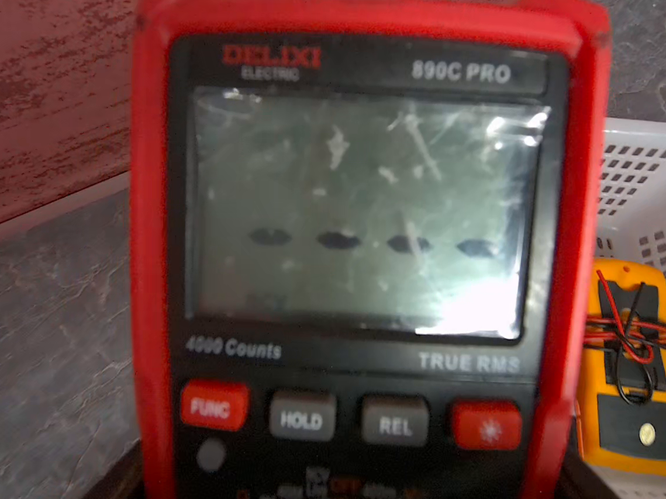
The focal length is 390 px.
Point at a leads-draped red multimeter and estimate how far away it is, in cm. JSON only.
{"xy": [366, 144], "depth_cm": 6.3}
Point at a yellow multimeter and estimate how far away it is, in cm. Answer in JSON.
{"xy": [627, 404], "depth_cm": 27.2}
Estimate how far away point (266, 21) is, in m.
0.062
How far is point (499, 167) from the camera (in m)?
0.064
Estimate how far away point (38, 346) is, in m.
0.328
